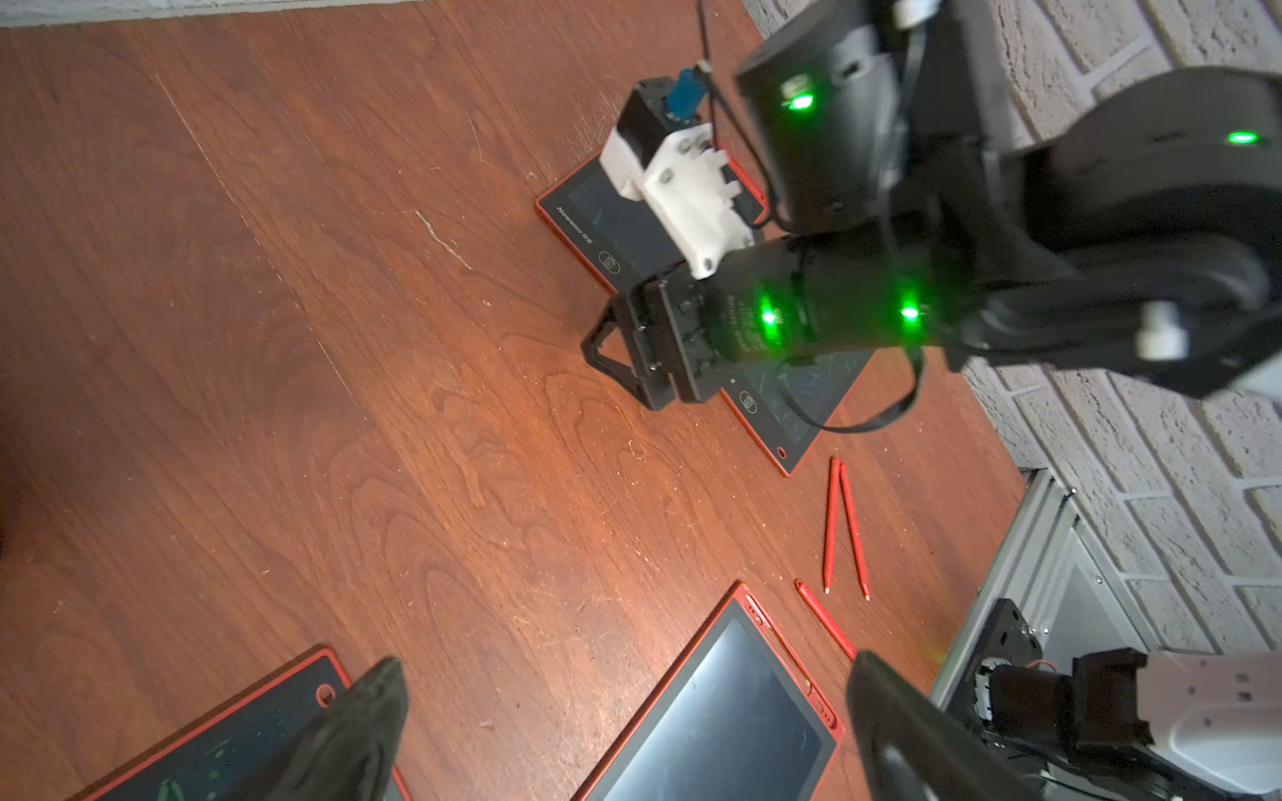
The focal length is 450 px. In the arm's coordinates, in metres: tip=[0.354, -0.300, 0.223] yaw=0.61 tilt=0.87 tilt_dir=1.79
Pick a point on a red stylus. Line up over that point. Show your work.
Red stylus: at (848, 496)
Going straight down, the gripper lands at: (495, 604)
Error right in the picture ≈ 0.307 m
Error up in the picture ≈ 0.077 m
Picture right, in the arm's axes = (cos(yaw), sin(yaw)) = (cos(0.61), sin(0.61)) = (0.820, 0.573)
Picture up, in the arm's axes = (-sin(yaw), cos(yaw)) = (-0.573, 0.820)
Move = error right × picture right + error up × picture up = 0.307 × (0.820, 0.573) + 0.077 × (-0.573, 0.820) = (0.208, 0.239) m
Goal = tip + move = (0.354, -0.300) + (0.208, 0.239) = (0.562, -0.061) m
Distance to move = √(0.208² + 0.239²) = 0.317 m
Already lined up (within 0.02 m)? 0.317 ≥ 0.02, so no
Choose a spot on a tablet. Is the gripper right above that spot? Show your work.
Tablet: at (736, 729)
Going straight down, the gripper lands at: (495, 604)
Error right in the picture ≈ 0.173 m
Error up in the picture ≈ -0.083 m
Picture right, in the arm's axes = (cos(yaw), sin(yaw)) = (cos(0.61), sin(0.61)) = (0.820, 0.573)
Picture up, in the arm's axes = (-sin(yaw), cos(yaw)) = (-0.573, 0.820)
Move = error right × picture right + error up × picture up = 0.173 × (0.820, 0.573) + (-0.083) × (-0.573, 0.820) = (0.189, 0.031) m
Goal = tip + move = (0.354, -0.300) + (0.189, 0.031) = (0.543, -0.269) m
Distance to move = √(0.189² + 0.031²) = 0.192 m
Lined up (within 0.02 m)? 0.192 ≥ 0.02, so no
